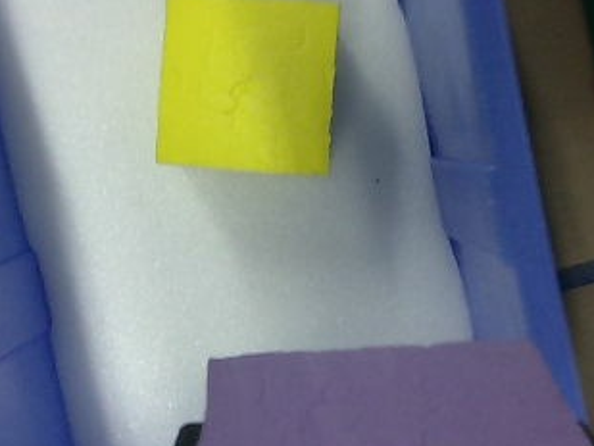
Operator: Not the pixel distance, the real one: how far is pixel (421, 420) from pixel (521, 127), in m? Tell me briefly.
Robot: Around 0.142 m, point to point.
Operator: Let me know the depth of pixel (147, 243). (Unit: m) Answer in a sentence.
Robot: I'd say 0.373 m.
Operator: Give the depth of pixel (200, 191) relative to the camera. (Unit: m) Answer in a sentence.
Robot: I'd say 0.370 m.
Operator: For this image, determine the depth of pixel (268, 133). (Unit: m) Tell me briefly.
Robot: Approximately 0.311 m.
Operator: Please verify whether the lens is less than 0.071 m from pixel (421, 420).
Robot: No
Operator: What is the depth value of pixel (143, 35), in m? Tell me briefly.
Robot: Estimated at 0.364 m.
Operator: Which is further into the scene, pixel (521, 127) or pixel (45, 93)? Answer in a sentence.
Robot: Pixel (45, 93) is more distant.
